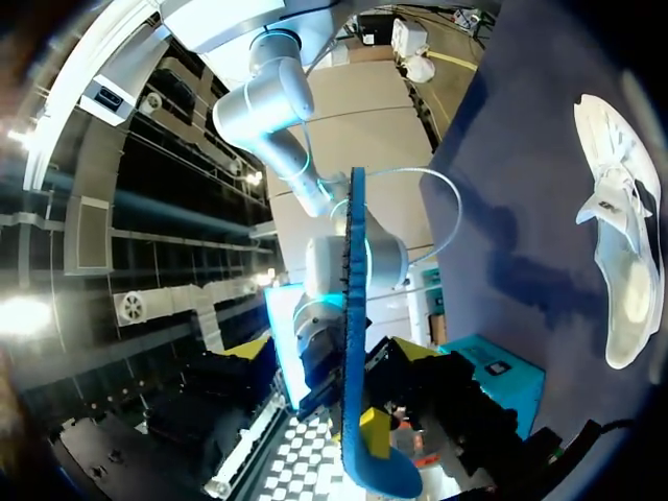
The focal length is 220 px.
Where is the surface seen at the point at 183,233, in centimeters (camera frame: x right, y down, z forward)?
(-343.5, -51.8, 424.5)

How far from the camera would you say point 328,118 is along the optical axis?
208.7 centimetres

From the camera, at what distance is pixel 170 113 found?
3.41 meters

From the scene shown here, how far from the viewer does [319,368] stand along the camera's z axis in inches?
8.97

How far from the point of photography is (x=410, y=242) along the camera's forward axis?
216.0cm

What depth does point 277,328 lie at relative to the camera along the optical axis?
151.8 centimetres

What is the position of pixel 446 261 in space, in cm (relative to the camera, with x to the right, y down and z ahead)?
(46.1, 2.3, 81.0)

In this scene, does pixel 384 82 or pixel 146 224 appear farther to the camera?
pixel 146 224

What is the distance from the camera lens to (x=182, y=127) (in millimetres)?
3846

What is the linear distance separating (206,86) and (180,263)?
526.7 cm

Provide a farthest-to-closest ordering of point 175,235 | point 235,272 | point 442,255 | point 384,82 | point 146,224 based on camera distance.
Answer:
point 235,272, point 175,235, point 146,224, point 384,82, point 442,255

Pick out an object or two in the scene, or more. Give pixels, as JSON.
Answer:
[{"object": "white shoe", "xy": [621, 252]}]

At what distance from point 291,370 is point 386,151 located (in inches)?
86.92

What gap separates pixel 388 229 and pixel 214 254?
4686 mm

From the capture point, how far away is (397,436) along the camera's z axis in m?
2.14

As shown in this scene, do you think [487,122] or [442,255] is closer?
[487,122]

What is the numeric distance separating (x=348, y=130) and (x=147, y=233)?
4.22 metres

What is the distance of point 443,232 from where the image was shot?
0.79m
